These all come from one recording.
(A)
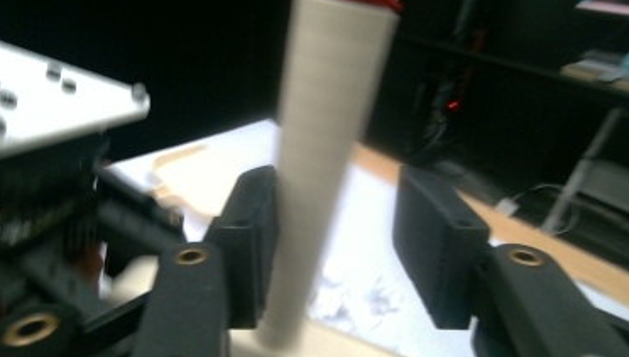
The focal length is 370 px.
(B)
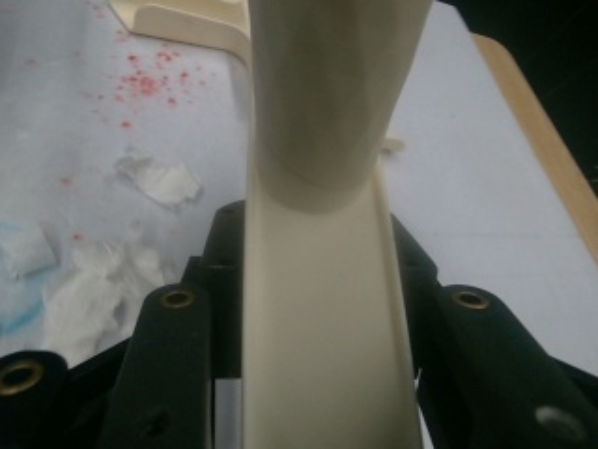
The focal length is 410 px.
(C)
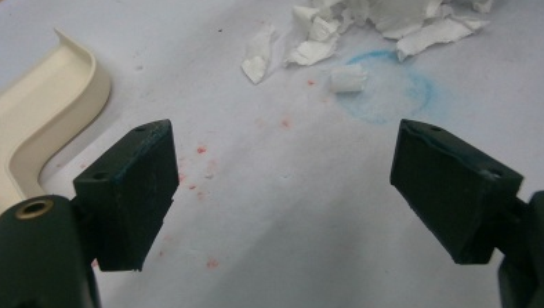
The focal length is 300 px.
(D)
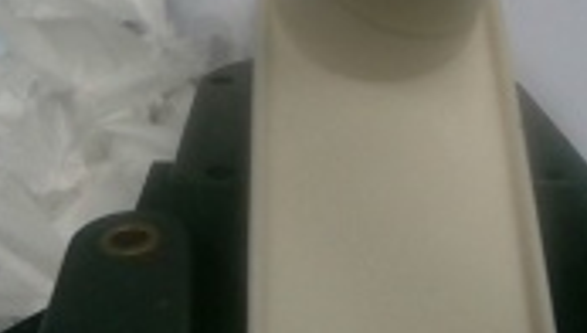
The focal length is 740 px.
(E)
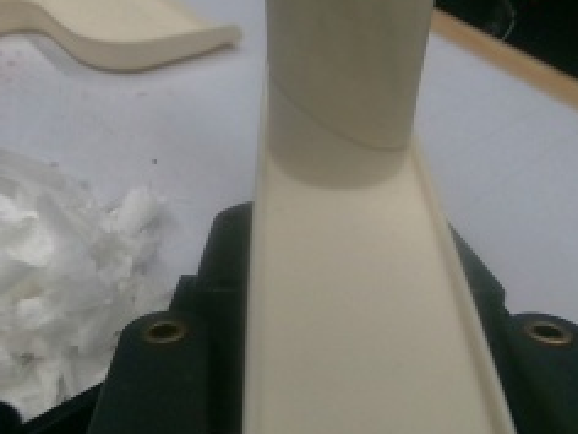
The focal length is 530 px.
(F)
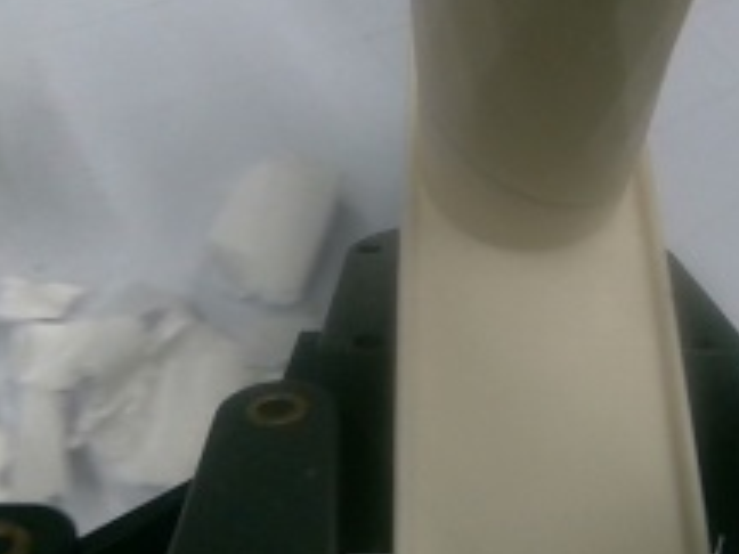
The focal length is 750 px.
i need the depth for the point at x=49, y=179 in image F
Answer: 16 cm
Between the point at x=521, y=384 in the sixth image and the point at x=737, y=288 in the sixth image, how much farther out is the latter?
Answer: 10 cm
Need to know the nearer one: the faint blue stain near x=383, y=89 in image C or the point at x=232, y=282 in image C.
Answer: the point at x=232, y=282 in image C
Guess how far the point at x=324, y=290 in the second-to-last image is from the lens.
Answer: 8 cm
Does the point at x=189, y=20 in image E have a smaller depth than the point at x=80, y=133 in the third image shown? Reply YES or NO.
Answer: NO
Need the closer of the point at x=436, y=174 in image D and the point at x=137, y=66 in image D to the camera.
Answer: the point at x=436, y=174 in image D
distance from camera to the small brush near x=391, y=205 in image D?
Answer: 8 cm
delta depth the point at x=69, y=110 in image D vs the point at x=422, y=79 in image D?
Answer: 8 cm
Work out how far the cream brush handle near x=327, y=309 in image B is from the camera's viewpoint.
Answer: 8 cm
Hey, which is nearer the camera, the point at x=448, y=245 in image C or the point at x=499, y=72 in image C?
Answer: the point at x=448, y=245 in image C
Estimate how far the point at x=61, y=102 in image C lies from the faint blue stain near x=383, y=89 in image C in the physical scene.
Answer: 20 cm
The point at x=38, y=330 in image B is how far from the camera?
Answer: 15 cm
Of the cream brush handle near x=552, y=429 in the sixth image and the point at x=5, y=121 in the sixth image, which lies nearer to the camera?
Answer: the cream brush handle near x=552, y=429 in the sixth image
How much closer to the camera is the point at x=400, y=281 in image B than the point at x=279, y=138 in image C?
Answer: 7 cm
